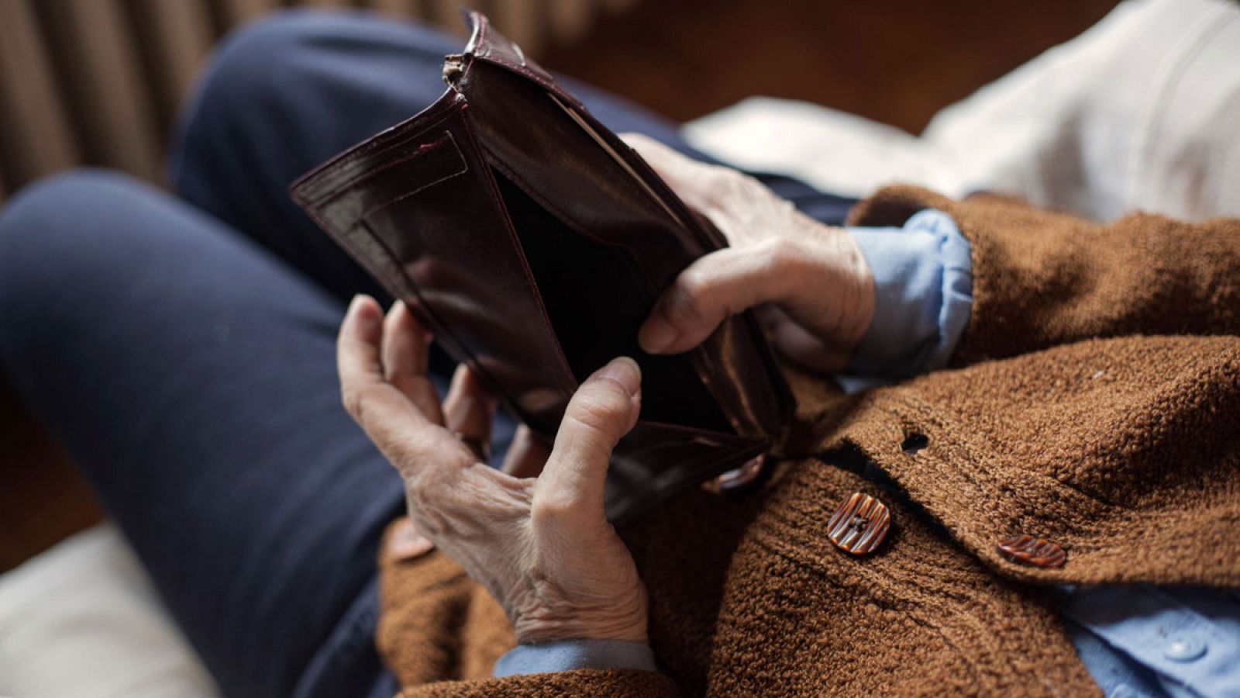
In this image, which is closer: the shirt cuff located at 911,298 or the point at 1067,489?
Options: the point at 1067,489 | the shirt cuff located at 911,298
the point at 1067,489

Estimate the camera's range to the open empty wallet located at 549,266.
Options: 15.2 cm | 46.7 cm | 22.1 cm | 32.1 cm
46.7 cm

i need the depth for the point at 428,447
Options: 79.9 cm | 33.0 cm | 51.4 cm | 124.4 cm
51.4 cm

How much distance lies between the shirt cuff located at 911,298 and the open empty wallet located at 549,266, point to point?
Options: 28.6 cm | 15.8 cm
15.8 cm

